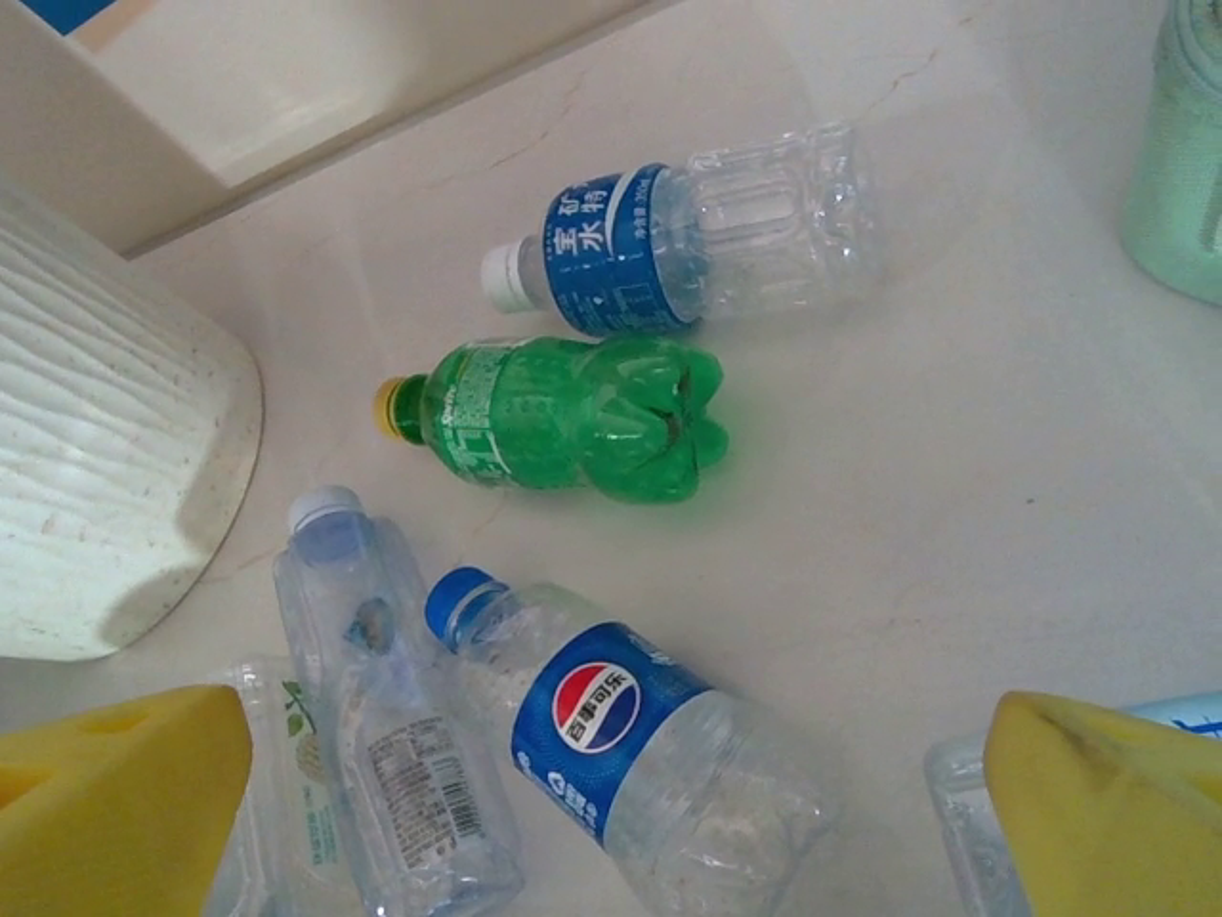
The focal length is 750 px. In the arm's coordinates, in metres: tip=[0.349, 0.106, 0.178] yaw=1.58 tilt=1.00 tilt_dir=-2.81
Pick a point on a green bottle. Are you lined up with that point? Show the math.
Green bottle: at (556, 409)
Going straight down, the gripper lands at: (834, 781)
Offset right in the image ≈ -0.074 m
Offset up in the image ≈ 0.119 m
Image right, in the arm's axes = (cos(yaw), sin(yaw)) = (cos(1.58), sin(1.58)) = (-0.009, 1.000)
Image up, in the arm's axes = (-sin(yaw), cos(yaw)) = (-1.000, -0.009)
Move = offset right * image right + offset up * image up = -0.074 * (-0.009, 1.000) + 0.119 * (-1.000, -0.009) = (-0.118, -0.075) m
Goal = tip + move = (0.349, 0.106) + (-0.118, -0.075) = (0.231, 0.031) m
Distance to move = sqrt((-0.118)^2 + (-0.075)^2) = 0.140 m
Lined up (within 0.02 m)? 0.140 >= 0.02, so no
